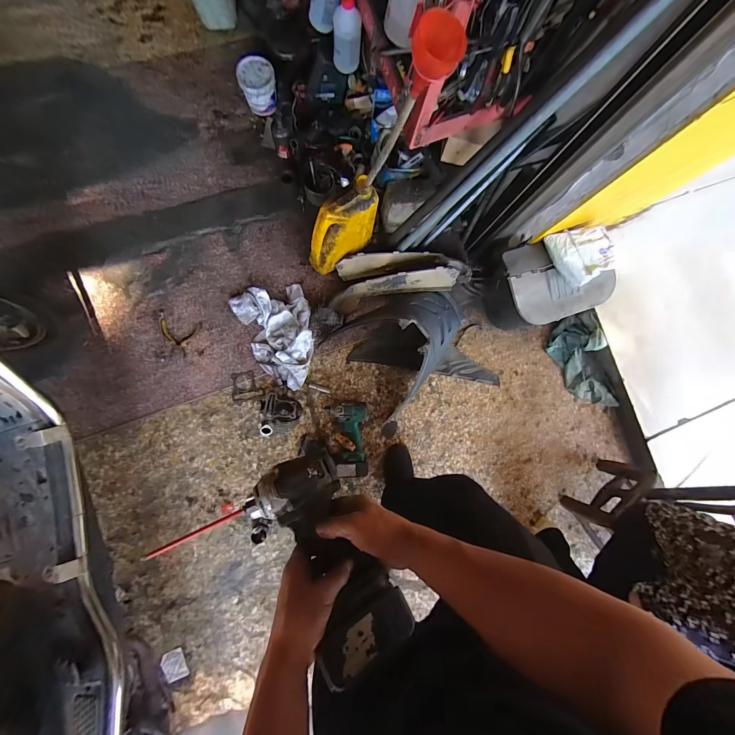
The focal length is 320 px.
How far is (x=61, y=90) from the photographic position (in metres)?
0.993

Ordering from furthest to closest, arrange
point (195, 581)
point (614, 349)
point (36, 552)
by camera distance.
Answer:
point (614, 349) > point (195, 581) > point (36, 552)

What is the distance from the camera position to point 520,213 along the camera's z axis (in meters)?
0.877

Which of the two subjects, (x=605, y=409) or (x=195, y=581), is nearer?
(x=195, y=581)

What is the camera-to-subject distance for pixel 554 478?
3.780ft

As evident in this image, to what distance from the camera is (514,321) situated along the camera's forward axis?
3.488 ft

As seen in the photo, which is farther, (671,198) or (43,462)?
(671,198)

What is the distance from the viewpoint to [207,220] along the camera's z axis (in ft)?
3.539

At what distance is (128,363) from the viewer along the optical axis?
101.1 cm

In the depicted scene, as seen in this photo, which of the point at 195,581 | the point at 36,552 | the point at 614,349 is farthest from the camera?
the point at 614,349

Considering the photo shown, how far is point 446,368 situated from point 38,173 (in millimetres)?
1583

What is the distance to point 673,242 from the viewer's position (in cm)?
123.6

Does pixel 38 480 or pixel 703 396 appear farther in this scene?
pixel 703 396

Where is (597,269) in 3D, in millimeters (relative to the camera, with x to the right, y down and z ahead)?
(675, -289, 945)

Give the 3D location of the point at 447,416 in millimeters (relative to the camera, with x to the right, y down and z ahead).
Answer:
(281, 171, 1132)

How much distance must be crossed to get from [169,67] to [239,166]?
0.407m

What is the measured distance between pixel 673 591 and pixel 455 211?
1047 millimetres

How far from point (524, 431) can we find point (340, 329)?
749 mm

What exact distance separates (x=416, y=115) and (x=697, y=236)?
1.257 metres

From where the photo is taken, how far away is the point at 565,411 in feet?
3.860

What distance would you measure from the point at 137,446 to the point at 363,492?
73.2 centimetres

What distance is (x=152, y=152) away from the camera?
3.542 feet

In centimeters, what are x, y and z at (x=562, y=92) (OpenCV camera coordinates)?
(35.1, -49.4, 57.8)
